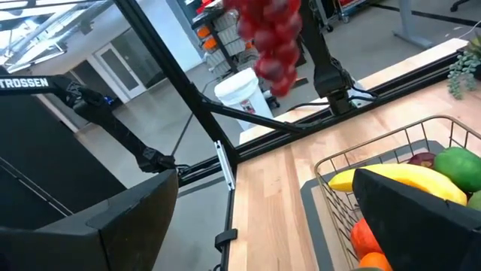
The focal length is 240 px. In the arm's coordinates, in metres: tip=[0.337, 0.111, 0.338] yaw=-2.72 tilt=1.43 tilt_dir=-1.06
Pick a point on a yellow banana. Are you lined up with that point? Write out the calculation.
Yellow banana: pixel (416, 176)
Where the gripper would land, going straight down: below the picture
Error right in the picture ~ 0.125 m
Error up in the picture ~ 0.172 m
Picture right, in the arm's axes = (cos(yaw), sin(yaw)) = (cos(-2.72), sin(-2.72)) = (-0.912, -0.409)
Picture up, in the arm's axes = (-sin(yaw), cos(yaw)) = (0.409, -0.912)
Move = error right * picture right + error up * picture up = 0.125 * (-0.912, -0.409) + 0.172 * (0.409, -0.912) = (-0.044, -0.208) m
Target = tip + move = (0.337, 0.111) + (-0.044, -0.208) = (0.293, -0.097) m
Length of the move = sqrt((-0.044)**2 + (-0.208)**2) = 0.213 m
Lined up (within 0.02 m)? 0.213 >= 0.02, so no
